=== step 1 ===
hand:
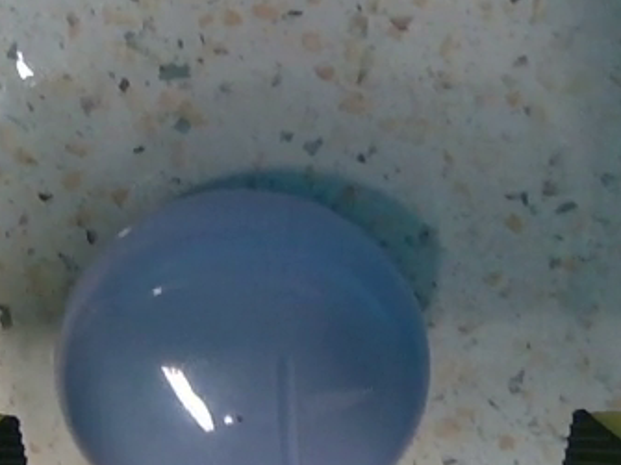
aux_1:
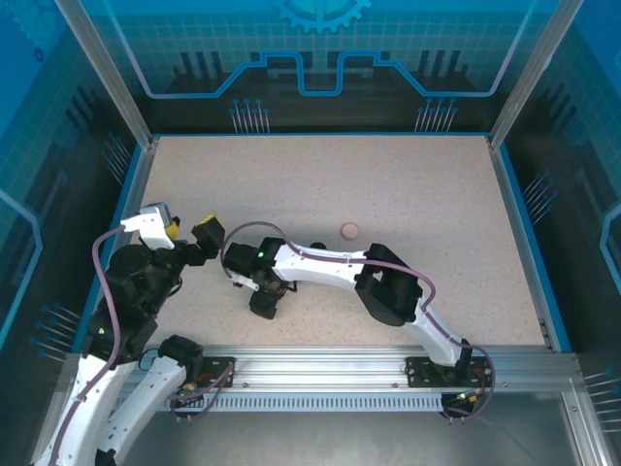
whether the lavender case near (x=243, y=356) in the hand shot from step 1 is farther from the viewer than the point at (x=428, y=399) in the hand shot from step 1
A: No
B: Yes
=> A
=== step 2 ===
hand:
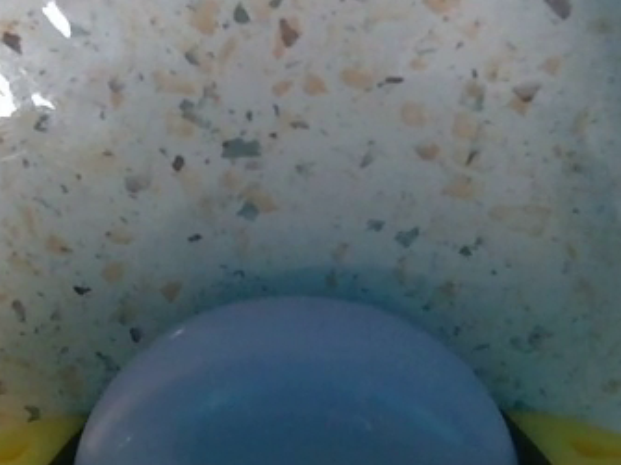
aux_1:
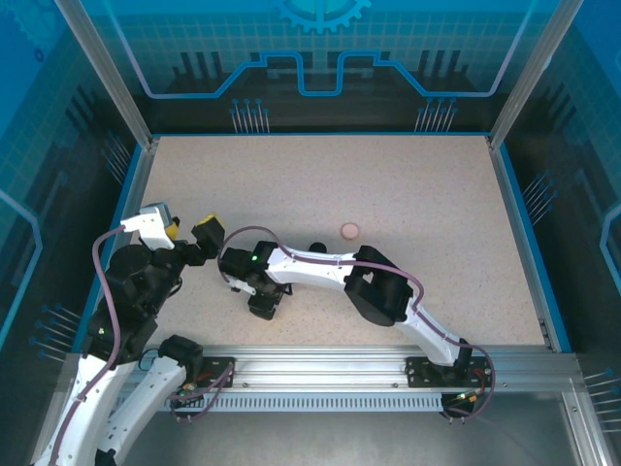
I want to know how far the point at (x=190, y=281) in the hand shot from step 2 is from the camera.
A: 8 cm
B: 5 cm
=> A
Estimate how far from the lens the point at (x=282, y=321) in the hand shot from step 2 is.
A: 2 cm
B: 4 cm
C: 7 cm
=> C
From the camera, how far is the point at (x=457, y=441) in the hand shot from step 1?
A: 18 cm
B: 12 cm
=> B
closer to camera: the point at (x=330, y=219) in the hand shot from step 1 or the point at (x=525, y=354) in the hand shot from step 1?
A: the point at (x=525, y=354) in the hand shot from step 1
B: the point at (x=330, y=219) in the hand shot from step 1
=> B
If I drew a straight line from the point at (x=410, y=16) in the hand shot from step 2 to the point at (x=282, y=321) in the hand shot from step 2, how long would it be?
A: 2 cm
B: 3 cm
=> B
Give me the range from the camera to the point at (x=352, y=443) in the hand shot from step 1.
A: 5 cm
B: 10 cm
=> B
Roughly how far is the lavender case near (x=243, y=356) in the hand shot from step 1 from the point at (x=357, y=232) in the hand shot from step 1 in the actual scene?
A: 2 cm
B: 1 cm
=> A
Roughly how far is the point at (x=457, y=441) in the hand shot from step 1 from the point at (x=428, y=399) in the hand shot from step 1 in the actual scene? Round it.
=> 1 cm
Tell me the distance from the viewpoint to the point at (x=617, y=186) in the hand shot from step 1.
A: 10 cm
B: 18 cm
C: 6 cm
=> A
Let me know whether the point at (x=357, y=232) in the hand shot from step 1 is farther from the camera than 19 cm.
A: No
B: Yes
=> A
